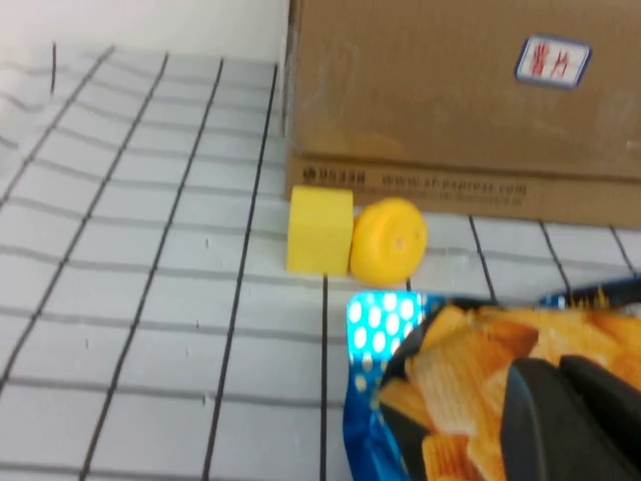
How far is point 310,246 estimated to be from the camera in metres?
0.34

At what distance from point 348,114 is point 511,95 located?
0.305 feet

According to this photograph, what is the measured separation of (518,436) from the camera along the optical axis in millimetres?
102

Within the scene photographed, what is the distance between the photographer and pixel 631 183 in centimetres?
38.9

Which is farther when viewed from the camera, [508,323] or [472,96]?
[472,96]

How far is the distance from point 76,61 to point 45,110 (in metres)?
0.09

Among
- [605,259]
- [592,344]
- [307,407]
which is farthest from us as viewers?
[605,259]

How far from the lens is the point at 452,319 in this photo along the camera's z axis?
27.7 centimetres

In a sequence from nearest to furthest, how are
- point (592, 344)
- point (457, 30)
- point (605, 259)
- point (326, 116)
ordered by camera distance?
point (592, 344), point (457, 30), point (326, 116), point (605, 259)

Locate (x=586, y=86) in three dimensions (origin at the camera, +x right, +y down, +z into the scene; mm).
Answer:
(151, -91, 342)

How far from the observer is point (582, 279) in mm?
372

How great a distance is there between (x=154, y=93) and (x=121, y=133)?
7.0cm

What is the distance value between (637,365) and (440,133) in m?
0.18

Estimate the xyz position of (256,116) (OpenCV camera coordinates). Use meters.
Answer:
(-0.049, -0.108, 0.494)

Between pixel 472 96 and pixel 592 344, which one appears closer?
pixel 592 344

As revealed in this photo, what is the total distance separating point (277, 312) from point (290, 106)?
122mm

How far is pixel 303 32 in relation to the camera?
1.053ft

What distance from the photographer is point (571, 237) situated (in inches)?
15.92

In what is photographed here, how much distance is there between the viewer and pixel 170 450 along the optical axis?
0.854ft

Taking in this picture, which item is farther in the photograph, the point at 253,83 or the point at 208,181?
the point at 253,83

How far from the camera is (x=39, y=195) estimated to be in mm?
386

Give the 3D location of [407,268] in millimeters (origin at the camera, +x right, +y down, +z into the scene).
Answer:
(52, 11, 346)

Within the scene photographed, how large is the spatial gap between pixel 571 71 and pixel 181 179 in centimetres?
25.1
